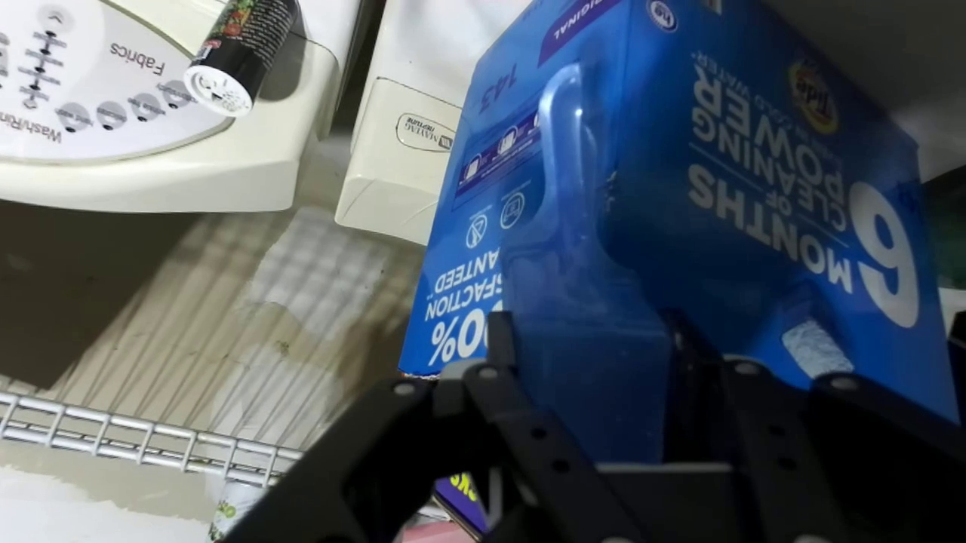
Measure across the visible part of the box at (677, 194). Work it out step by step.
Actual size ~ 30.8 cm
Opposite edges: (446, 176), (922, 215)
Apparent size = sqrt((922 - 446)**2 + (215 - 176)**2) = 478 px
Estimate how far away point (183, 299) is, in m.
0.667
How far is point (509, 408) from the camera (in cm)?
10.7
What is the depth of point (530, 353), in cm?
15.4
